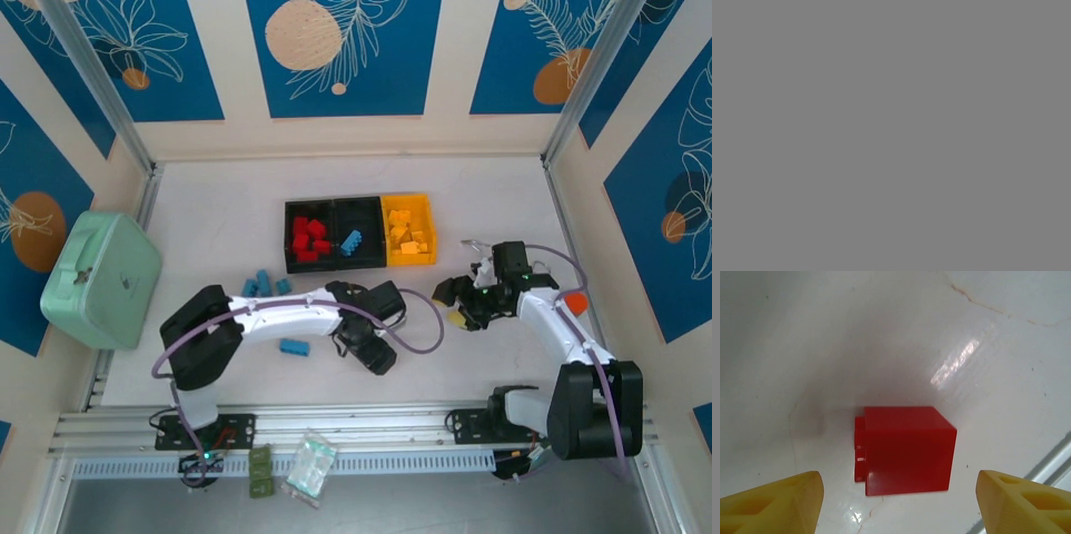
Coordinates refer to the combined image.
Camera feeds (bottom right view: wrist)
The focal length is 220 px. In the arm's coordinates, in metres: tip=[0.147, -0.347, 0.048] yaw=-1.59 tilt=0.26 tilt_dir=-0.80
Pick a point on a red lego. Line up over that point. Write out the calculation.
Red lego: pixel (906, 449)
Going straight down, the gripper lands at: (899, 482)
Offset right in the image ≈ 0.003 m
Offset up in the image ≈ 0.016 m
Image right, in the arm's axes = (cos(yaw), sin(yaw)) = (cos(-1.59), sin(-1.59)) = (-0.019, -1.000)
Image up, in the arm's axes = (-sin(yaw), cos(yaw)) = (1.000, -0.019)
Move = offset right × image right + offset up × image up = 0.003 × (-0.019, -1.000) + 0.016 × (1.000, -0.019) = (0.016, -0.003) m
Goal = tip + move = (0.147, -0.347) + (0.016, -0.003) = (0.163, -0.350) m
Length of the move = √(0.016² + (-0.003)²) = 0.016 m
Lined up already (within 0.02 m)? 0.016 < 0.02, so yes
